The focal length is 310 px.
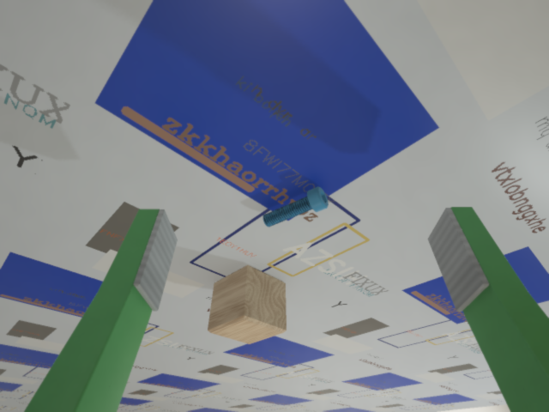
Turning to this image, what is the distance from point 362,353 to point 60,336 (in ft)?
0.897

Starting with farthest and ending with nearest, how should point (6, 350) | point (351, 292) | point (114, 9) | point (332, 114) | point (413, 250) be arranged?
1. point (6, 350)
2. point (351, 292)
3. point (413, 250)
4. point (332, 114)
5. point (114, 9)

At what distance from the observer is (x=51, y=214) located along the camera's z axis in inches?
5.37

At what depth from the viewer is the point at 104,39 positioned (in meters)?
0.081

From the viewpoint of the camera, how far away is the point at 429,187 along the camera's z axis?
12.3cm

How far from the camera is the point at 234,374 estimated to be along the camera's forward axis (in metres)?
0.368

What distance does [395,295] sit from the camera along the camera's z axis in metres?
0.200

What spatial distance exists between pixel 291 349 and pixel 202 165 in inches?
9.33

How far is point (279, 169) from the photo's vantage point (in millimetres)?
116

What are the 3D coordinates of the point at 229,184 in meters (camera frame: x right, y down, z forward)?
(-0.018, -0.008, 0.122)

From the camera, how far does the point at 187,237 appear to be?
0.150 metres

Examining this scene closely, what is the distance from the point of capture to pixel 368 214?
13.6 centimetres

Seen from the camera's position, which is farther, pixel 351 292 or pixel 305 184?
pixel 351 292

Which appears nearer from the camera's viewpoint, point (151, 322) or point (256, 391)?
point (151, 322)

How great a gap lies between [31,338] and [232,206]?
26.2 cm

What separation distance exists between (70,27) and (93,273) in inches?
5.54

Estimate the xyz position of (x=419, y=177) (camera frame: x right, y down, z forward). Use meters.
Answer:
(0.056, -0.011, 0.119)

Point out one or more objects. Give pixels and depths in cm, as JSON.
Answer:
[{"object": "bolt", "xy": [298, 207], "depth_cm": 12.4}, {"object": "block", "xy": [248, 306], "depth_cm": 15.4}]
